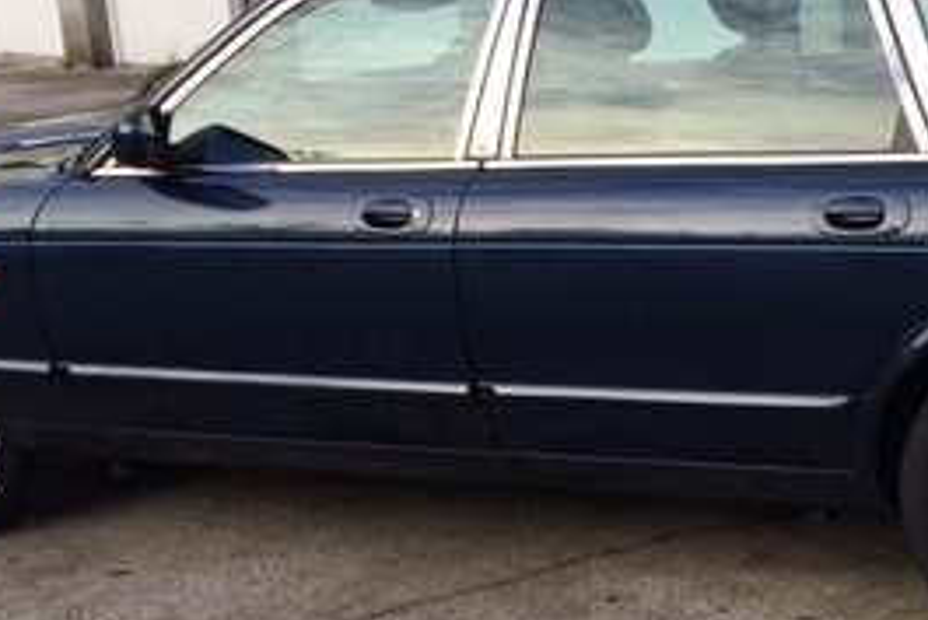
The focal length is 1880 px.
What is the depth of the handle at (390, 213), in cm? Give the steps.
Endpoints: (359, 215), (429, 215)
Physical span ~ 13.4 cm
Span in the image = 429 - 359 = 70 px
Depth = focal length * physical span / span in the image = 1880 * 13.4 / 70 = 359.9 cm
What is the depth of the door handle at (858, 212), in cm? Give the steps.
Endpoints: (818, 214), (908, 214)
Physical span ~ 15.3 cm
Span in the image = 908 - 818 = 90 px
Depth = focal length * physical span / span in the image = 1880 * 15.3 / 90 = 319.6 cm
